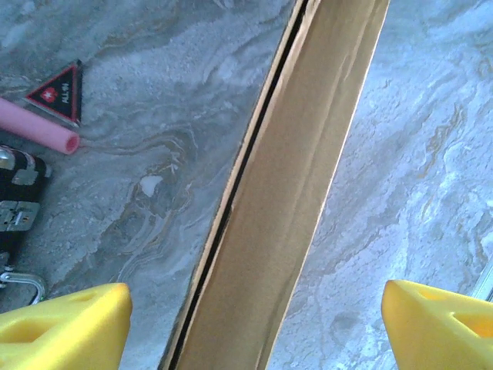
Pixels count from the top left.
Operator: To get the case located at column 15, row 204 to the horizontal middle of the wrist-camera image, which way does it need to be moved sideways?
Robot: Right.
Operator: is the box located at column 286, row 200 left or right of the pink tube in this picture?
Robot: Right.
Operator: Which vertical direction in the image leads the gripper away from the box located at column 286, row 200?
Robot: Down.
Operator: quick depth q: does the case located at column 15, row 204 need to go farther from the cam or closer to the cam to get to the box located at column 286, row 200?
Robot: Closer.
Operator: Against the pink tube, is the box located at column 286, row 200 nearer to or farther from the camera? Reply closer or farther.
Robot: Closer.
